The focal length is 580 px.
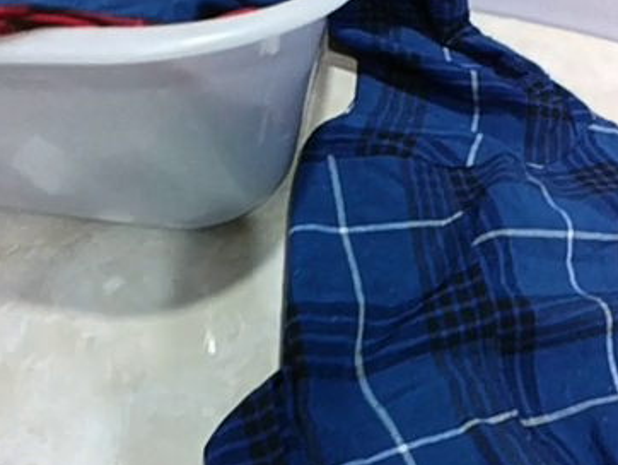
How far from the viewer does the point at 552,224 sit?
1.005 feet

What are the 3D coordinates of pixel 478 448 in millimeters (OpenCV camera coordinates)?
(77, 96, 241)

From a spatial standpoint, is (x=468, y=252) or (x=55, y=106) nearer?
(x=55, y=106)

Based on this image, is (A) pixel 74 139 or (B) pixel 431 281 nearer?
(A) pixel 74 139

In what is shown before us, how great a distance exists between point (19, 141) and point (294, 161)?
16.3 centimetres

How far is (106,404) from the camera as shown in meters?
0.255

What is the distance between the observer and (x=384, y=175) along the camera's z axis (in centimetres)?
32.3

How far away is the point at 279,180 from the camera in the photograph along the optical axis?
1.049ft

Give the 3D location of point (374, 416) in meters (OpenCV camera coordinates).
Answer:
(0.029, 0.082, 0.249)

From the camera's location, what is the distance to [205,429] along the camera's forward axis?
25.2 centimetres

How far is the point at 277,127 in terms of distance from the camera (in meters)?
0.270

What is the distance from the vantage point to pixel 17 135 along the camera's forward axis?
24.2 cm

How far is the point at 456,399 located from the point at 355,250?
8.9 cm

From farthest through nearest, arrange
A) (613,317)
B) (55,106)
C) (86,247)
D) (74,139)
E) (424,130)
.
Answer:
1. (424,130)
2. (86,247)
3. (613,317)
4. (74,139)
5. (55,106)

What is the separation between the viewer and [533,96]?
1.268ft

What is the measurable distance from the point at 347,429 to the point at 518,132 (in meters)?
0.237

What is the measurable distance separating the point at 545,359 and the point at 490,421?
1.79 inches

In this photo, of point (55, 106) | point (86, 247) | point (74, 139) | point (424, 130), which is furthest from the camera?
point (424, 130)

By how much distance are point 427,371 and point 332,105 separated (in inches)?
7.96

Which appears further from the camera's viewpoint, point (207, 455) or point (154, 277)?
point (154, 277)

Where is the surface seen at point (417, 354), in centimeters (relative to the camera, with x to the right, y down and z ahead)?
(5.2, 5.8, 26.9)

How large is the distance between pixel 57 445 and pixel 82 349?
1.99 inches

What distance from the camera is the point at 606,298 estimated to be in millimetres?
294
